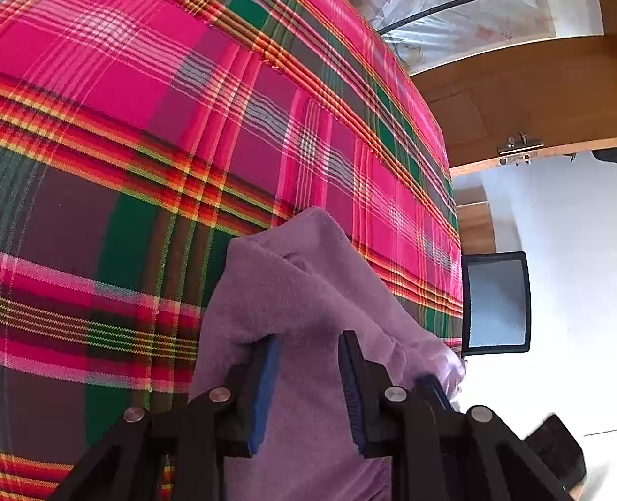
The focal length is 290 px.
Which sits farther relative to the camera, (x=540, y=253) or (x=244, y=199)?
(x=540, y=253)

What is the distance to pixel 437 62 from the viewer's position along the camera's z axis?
140.1 centimetres

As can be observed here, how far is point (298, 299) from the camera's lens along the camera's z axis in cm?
13.0

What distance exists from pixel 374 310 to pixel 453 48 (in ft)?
6.13

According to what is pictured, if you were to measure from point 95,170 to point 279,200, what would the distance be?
0.335 feet

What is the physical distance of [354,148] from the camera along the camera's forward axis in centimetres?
23.8

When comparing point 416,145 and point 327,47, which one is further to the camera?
point 416,145

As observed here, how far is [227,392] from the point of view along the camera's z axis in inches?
3.11

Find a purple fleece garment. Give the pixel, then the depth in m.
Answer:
[312,309], 0.131 m

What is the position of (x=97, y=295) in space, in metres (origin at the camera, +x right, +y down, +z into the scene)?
(-0.079, 0.016, 0.086)

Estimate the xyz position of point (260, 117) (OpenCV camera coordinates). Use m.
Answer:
(-0.029, -0.082, 0.160)

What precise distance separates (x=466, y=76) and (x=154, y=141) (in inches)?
69.03

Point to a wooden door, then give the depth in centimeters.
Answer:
[522, 107], 84.0 centimeters

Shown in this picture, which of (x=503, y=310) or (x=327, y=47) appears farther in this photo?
(x=503, y=310)

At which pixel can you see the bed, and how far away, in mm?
(101, 121), 90 mm

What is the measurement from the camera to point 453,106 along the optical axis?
1.16 metres

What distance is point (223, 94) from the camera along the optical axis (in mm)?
142

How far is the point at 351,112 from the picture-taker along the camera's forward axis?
24.9 cm

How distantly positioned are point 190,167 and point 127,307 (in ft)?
0.23

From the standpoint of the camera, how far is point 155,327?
10.2 cm
